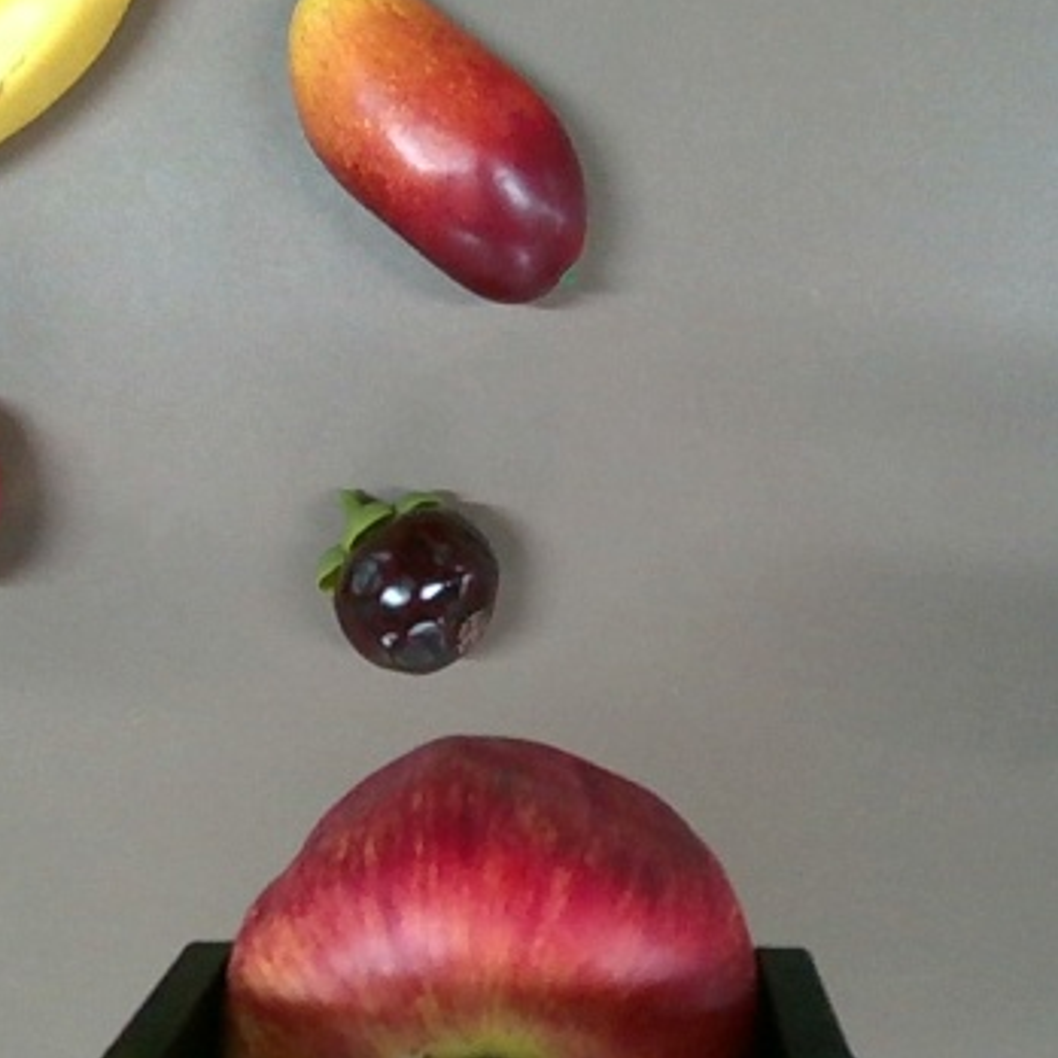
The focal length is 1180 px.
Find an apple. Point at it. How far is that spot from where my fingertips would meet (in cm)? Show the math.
Where the fingertips would meet: at (495, 1033), depth ≈ 16.4 cm
Apple: at (487, 1044), depth ≈ 12.8 cm
Forward = object depth - fingertip depth = 12.8 - 16.4 = -3.6 cm
Right of the fingertips ≈ 0.1 cm
Down from the fingertips ≈ -1.3 cm
Distance = √(forward² + right² + down²) = √((-3.6)² + 0.1² + (-1.3)²) = 3.8 cm
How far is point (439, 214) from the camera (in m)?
0.371
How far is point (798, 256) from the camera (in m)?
0.421
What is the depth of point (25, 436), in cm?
45.1
